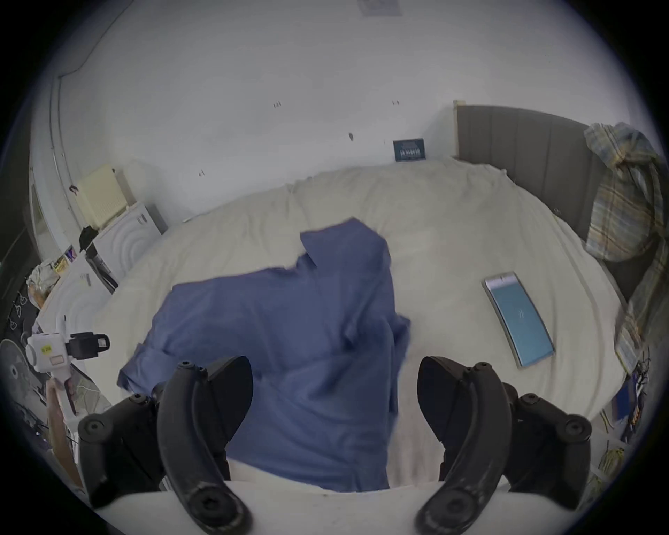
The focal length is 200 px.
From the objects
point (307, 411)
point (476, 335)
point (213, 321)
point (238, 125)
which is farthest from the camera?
point (238, 125)

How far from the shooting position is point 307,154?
3.199ft

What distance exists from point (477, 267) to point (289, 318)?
0.334m

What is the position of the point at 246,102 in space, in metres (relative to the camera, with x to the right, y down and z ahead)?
(-0.479, -0.905, 0.765)

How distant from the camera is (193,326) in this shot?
286 millimetres

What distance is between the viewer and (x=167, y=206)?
3.837ft

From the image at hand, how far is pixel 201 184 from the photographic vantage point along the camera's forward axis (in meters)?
1.076

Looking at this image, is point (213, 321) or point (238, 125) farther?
point (238, 125)

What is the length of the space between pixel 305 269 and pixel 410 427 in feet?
1.005

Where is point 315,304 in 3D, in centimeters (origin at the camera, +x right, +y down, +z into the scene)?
(-2.7, 5.5, 28.9)

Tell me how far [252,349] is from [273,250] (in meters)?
0.291

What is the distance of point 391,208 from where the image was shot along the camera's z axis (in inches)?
19.83

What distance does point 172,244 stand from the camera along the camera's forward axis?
31.50 inches

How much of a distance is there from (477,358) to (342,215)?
461 mm

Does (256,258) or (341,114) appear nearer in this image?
(256,258)

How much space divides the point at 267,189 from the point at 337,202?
0.700 meters

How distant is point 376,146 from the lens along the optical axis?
0.929 meters

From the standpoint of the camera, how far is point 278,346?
9.95 inches

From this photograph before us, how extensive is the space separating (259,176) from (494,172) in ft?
3.873

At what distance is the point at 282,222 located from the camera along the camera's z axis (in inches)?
23.72

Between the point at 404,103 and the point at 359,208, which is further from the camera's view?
the point at 404,103

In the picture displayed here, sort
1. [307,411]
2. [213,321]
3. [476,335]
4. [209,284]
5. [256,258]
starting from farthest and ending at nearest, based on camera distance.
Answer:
[256,258] → [209,284] → [213,321] → [476,335] → [307,411]

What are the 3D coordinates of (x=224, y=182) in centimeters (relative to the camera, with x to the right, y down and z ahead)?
(-70.6, -54.7, 107.5)
